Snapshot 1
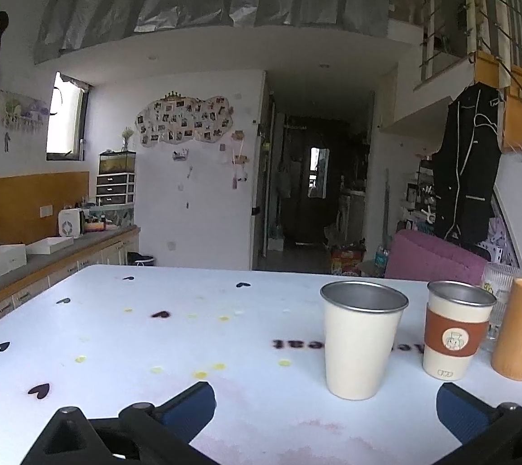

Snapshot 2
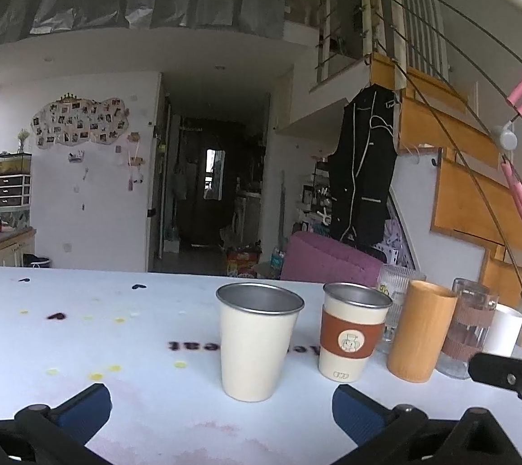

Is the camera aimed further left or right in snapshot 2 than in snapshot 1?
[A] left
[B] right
B

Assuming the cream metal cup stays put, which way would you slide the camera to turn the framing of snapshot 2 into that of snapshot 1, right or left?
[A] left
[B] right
A

